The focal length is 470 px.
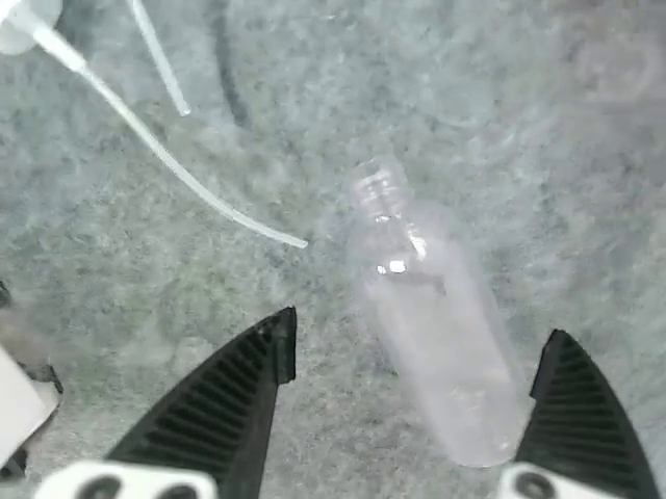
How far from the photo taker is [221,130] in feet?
0.529

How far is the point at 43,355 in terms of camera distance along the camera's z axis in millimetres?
196

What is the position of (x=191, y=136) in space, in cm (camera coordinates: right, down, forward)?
(-5.2, -3.9, 16.2)

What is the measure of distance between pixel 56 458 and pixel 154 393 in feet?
0.213

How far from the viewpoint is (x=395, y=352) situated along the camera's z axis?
19.4 centimetres

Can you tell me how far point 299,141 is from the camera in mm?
162

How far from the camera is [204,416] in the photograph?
0.303ft

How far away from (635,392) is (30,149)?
0.256 meters

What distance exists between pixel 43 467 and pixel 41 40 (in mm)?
191

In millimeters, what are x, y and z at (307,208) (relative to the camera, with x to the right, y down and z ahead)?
(-13, -15, 171)

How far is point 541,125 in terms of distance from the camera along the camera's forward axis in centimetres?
16.0

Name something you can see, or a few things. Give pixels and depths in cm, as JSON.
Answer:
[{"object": "bare bottle", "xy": [432, 343], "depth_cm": 19.3}]

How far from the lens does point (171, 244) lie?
0.581 ft

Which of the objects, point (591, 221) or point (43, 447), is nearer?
point (591, 221)

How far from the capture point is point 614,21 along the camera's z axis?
0.148 metres

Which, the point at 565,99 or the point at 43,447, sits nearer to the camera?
the point at 565,99

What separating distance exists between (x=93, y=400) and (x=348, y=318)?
0.389 feet
